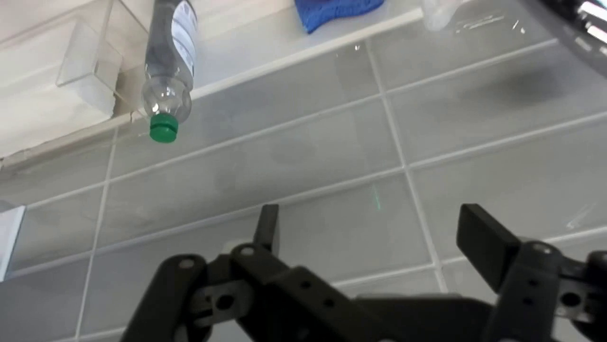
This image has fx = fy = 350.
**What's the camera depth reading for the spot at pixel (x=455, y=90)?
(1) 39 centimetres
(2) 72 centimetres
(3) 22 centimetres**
(1) 39 centimetres

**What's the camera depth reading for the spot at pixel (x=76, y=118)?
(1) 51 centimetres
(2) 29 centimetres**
(1) 51 centimetres

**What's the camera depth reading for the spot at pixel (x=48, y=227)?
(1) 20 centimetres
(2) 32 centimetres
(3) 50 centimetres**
(3) 50 centimetres

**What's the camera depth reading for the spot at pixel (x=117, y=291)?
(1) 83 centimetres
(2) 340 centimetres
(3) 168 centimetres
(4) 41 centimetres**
(4) 41 centimetres

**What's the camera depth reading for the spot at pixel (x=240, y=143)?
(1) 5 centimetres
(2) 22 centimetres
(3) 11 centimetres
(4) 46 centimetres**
(4) 46 centimetres

